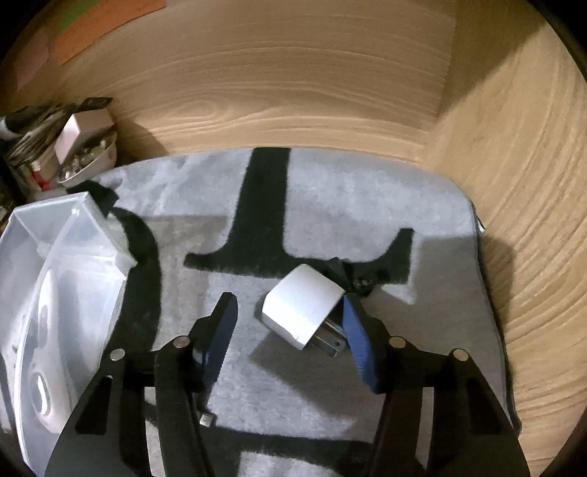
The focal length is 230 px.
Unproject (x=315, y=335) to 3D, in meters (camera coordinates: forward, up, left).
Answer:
(0.108, -0.047, -0.014)

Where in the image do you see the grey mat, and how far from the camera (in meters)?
[404,191], 0.173 meters

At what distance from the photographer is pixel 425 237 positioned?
0.161 meters

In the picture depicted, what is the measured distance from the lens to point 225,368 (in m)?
0.112

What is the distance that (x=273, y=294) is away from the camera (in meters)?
0.105

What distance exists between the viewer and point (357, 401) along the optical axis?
9.8 centimetres

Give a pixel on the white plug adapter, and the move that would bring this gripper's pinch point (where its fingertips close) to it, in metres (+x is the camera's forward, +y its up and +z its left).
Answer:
(303,306), offset (-0.028, 0.007, -0.006)

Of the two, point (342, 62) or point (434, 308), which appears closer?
point (434, 308)

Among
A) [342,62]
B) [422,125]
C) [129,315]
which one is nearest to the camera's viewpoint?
[129,315]

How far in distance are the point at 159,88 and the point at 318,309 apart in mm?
295

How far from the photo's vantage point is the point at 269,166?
0.686 feet

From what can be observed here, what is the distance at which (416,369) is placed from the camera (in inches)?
2.25

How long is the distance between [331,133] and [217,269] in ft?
0.669

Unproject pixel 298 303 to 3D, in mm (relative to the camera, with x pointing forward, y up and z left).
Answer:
(102, -28, -5)

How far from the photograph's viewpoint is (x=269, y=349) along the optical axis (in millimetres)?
120

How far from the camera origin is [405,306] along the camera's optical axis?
131 millimetres

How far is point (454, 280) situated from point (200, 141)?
1.038 ft

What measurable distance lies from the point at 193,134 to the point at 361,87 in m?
0.213

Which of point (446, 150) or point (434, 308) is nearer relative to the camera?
point (434, 308)
